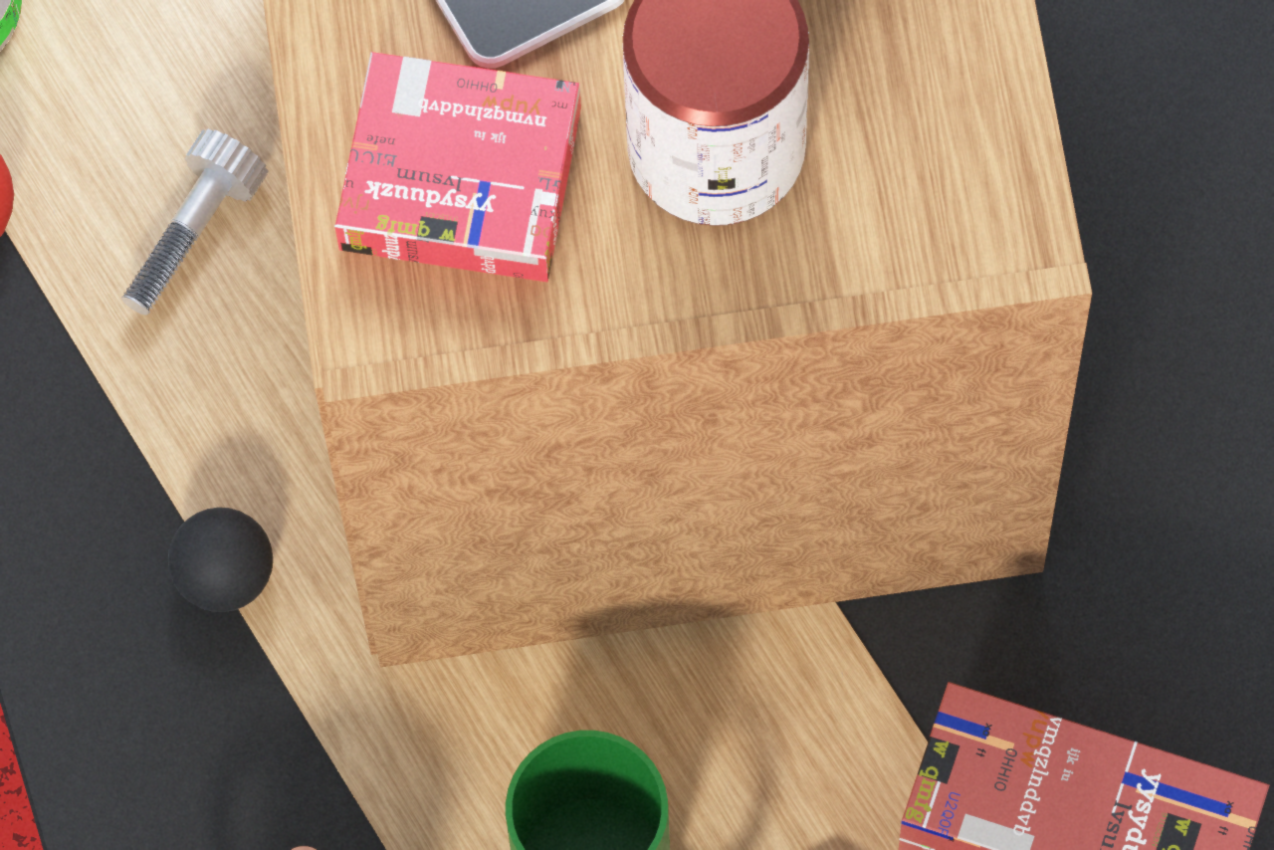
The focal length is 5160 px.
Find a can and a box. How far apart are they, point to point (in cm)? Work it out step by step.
Can: pixel (716, 104), depth ≈ 203.1 cm
Box: pixel (459, 166), depth ≈ 211.4 cm
Offset in the image plane ≈ 10.6 cm
Depth offset = 211.4 − 203.1 = 8.3 cm
Distance = √(offset in the image plane² + depth offset²) = √(10.6² + 8.3²) = 13.5 cm
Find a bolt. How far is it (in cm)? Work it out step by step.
Location: (214, 182)
Edges: (130, 308), (240, 143)
Apparent size = √((240 − 130)² + (308 − 143)²) = 198 px
Physical size ≈ 9.6 cm
Distance from the camera = focal length × physical size / apparent size = 5160 × 9.6 / 198 = 250.2 cm
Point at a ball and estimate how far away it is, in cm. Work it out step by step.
Location: (220, 559)
Edges: (174, 536), (267, 582)
Apparent size = √((267 − 174)² + (582 − 536)²) = 104 px
Physical size ≈ 4.8 cm
Distance from the camera = focal length × physical size / apparent size = 5160 × 4.8 / 104 = 238.2 cm
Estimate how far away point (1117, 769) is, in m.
2.31
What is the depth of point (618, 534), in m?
2.31
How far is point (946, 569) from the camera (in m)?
2.43
